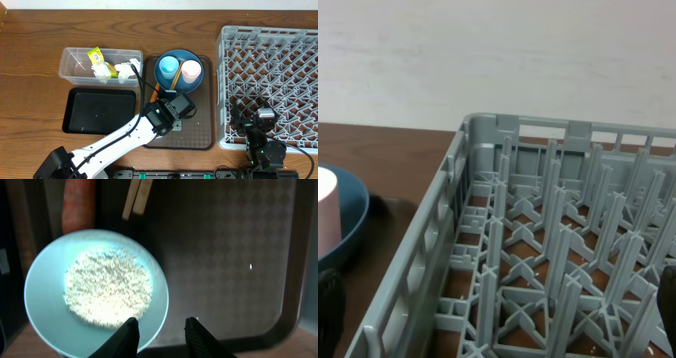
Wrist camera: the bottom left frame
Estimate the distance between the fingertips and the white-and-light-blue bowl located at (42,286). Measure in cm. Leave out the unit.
11.6
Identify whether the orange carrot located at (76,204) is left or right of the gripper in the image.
left
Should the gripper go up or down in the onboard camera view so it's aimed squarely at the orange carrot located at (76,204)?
up
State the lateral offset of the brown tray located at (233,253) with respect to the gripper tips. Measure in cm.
8.8 to the right
